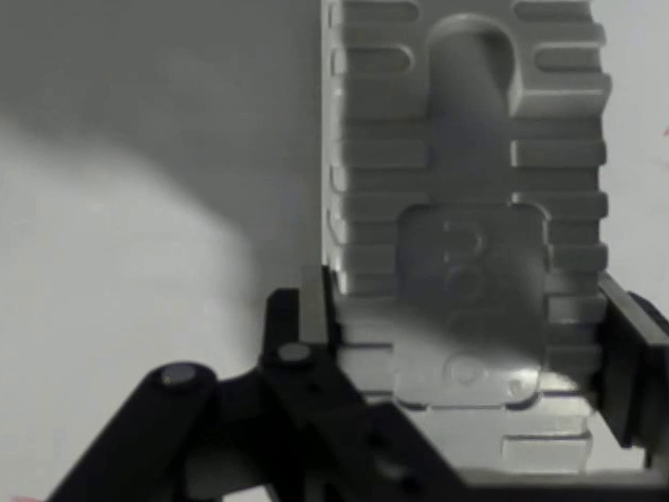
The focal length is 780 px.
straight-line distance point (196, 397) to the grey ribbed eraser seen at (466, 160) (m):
0.065
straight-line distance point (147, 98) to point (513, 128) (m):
0.095
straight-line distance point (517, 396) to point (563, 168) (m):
0.044
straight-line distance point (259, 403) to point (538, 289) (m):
0.057
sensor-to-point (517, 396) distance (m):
0.147
